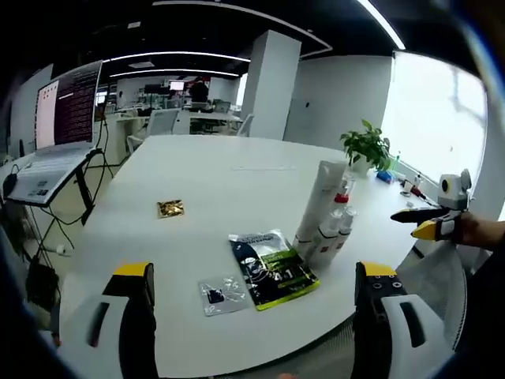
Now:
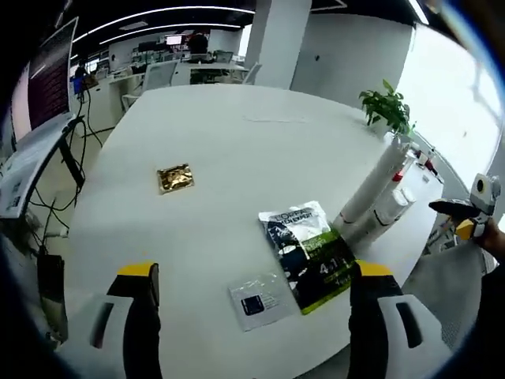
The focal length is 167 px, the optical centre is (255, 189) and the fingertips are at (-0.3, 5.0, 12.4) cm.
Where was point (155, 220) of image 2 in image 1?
[152, 235]
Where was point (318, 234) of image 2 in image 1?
[276, 251]
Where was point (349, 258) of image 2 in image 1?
[304, 271]
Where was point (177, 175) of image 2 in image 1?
[172, 207]
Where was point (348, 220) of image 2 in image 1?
[302, 240]
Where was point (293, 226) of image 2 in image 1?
[256, 245]
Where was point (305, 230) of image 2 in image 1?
[266, 249]
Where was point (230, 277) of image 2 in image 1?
[202, 276]
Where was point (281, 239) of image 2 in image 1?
[244, 253]
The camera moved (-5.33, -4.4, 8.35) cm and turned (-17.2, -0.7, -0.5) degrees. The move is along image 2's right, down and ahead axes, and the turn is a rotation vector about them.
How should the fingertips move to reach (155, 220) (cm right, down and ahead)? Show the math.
In image 1: (152, 235)
Lens distortion: too large to triangulate
Estimated depth ~ 21.2 cm
Right of the camera ~ -14.9 cm
Down from the camera ~ 4.6 cm
Offset = (right, down, depth) - fingertips = (-14.9, 4.6, 21.2) - (-0.3, 5.0, 12.4) = (-14.6, -0.4, 8.8) cm
Between the fingers? no
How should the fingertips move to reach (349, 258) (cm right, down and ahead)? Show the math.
In image 1: (304, 271)
Lens distortion: too large to triangulate
Estimated depth ~ 21.3 cm
Right of the camera ~ 14.5 cm
Down from the camera ~ 10.7 cm
Offset = (right, down, depth) - fingertips = (14.5, 10.7, 21.3) - (-0.3, 5.0, 12.4) = (14.8, 5.7, 8.9) cm
Between the fingers? no
